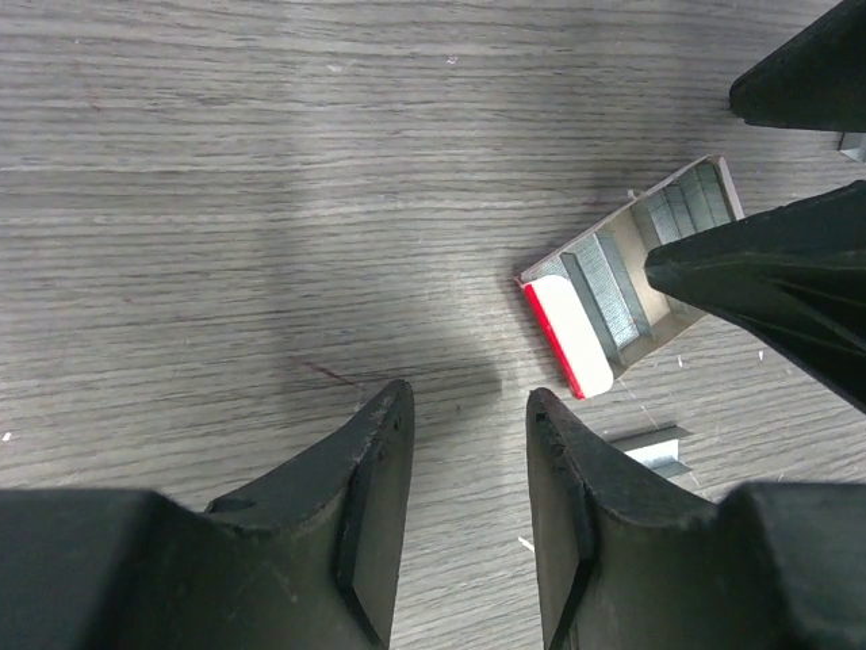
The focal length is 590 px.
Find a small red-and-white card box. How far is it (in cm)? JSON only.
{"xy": [574, 341], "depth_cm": 15.3}
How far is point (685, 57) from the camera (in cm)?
16.5
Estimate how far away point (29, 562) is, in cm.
3.2
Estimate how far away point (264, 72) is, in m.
0.127
